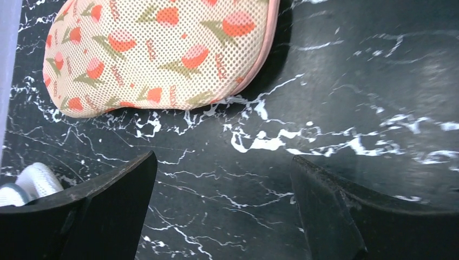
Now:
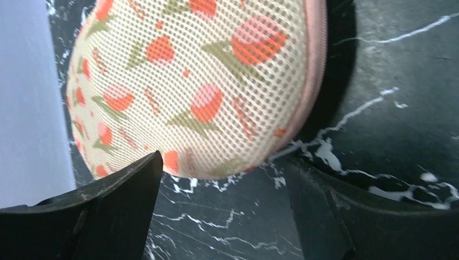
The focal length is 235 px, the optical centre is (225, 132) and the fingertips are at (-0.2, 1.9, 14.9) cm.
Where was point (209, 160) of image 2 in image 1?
[188, 93]
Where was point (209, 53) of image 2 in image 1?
[205, 26]
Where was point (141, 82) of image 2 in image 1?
[145, 34]
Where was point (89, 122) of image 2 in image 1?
[78, 58]
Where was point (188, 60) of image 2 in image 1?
[187, 28]
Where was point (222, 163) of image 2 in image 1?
[197, 94]
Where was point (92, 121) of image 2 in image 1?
[83, 57]
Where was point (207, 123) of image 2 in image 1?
[192, 69]
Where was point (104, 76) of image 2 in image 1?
[115, 21]
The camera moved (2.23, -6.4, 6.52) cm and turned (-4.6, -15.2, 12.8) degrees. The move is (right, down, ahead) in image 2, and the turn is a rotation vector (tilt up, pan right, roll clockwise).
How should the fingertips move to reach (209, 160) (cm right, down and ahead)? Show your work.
Match in image 1: (188, 93)
Lens distortion: small
With the camera's turn undone = (188, 93) rotated by (4.6, 15.2, -12.8) degrees = (240, 76)
Disparity in y = 76 - 160 = -84 px
Pixels from centre = 76 - 132 = -56 px
Depth = (focal length * move down - pixels from centre * move ahead) / disparity = (235 * (-6.4) - (-56) * 6.52) / (-84) = (-1504 - (-365.12)) / (-84) = -1138.88 / (-84) = 13.6 cm
Right of the camera = (x - centre x) * depth / focal length = (209 - 225) * 13.6 / 235 = -0.9 cm
Down from the camera = (y - centre y) * depth / focal length = (160 - 132) * 13.6 / 235 = 1.6 cm
Offset = (right, down, depth) - fingertips = (-0.9, 1.6, 13.6) - (-0.2, 1.9, 14.9) = (-0.7, -0.3, -1.3) cm
Would the fingertips close on that exact spot? maybe
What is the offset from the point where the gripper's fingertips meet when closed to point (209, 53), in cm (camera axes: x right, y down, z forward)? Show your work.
Match in image 1: (205, 26)
Lens distortion: small
With the camera's turn undone = (205, 26) rotated by (4.6, 15.2, -12.8) degrees = (241, 3)
Disparity in y = 3 - 53 = -50 px
Pixels from centre = 3 - 132 = -129 px
Depth = (focal length * move down - pixels from centre * move ahead) / disparity = (235 * (-6.4) - (-129) * 6.52) / (-50) = (-1504 - (-841.08)) / (-50) = -662.92 / (-50) = 13.3 cm
Right of the camera = (x - centre x) * depth / focal length = (209 - 225) * 13.3 / 235 = -0.9 cm
Down from the camera = (y - centre y) * depth / focal length = (53 - 132) * 13.3 / 235 = -4.5 cm
Offset = (right, down, depth) - fingertips = (-0.9, -4.5, 13.3) - (-0.2, 1.9, 14.9) = (-0.7, -6.4, -1.6) cm
Would the fingertips close on that exact spot? no
